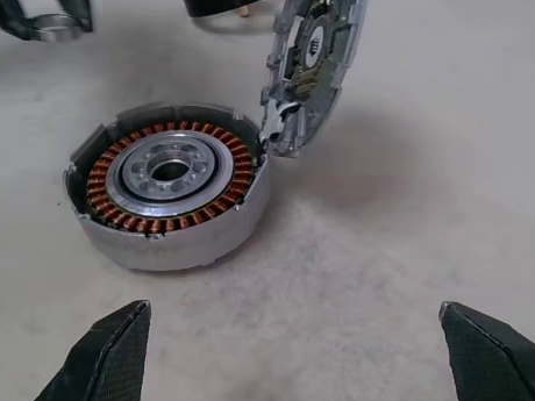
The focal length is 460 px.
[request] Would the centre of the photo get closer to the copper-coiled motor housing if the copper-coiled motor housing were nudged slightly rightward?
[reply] yes
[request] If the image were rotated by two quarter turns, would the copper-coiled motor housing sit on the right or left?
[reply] right
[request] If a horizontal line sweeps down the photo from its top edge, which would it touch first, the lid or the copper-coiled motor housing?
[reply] the lid
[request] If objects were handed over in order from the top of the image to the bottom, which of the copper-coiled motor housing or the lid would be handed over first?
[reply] the lid
